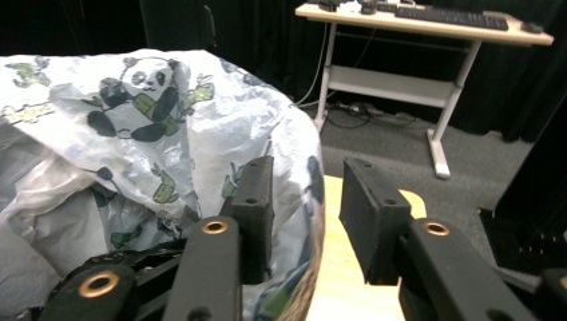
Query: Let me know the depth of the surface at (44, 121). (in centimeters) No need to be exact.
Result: 19
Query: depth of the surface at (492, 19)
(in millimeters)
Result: 1244
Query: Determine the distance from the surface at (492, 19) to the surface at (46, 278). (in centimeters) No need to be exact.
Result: 165
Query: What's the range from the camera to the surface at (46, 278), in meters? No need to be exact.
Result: 0.22
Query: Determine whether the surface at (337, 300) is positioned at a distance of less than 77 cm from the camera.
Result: yes
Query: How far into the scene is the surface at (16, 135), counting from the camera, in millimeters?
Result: 192
